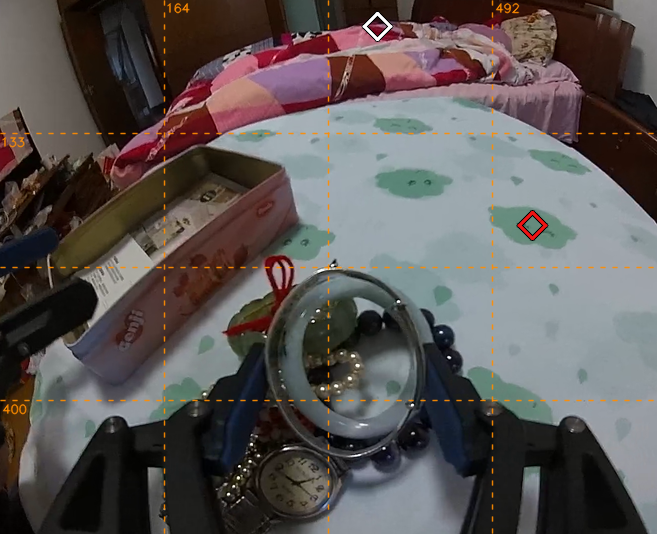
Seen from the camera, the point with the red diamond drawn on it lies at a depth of 18.6 cm.
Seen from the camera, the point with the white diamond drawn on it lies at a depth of 106.8 cm.
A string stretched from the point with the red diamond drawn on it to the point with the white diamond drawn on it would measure 139.4 cm.
